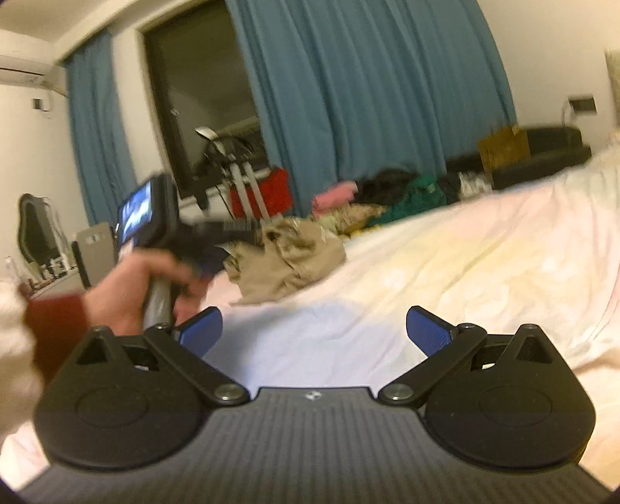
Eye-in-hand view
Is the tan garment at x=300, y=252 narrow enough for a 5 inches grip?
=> No.
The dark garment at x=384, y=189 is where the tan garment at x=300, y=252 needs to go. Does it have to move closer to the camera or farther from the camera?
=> Farther.
